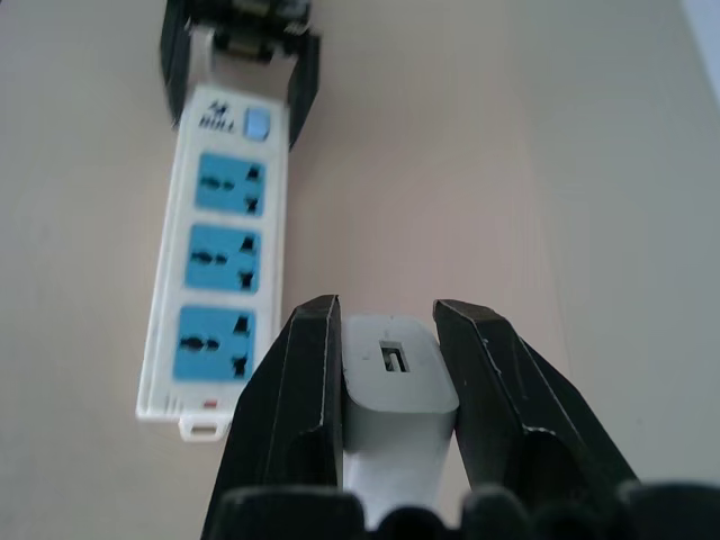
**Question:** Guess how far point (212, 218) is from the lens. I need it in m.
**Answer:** It's 0.223 m away.

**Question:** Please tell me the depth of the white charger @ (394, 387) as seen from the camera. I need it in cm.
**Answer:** Around 8.1 cm.

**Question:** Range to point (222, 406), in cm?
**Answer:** About 19.4 cm from the camera.

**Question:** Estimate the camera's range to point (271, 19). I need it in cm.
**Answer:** Estimated at 26.4 cm.

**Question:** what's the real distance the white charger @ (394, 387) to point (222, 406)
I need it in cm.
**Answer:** Around 13.6 cm, point to point.

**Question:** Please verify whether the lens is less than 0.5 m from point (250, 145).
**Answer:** Yep.

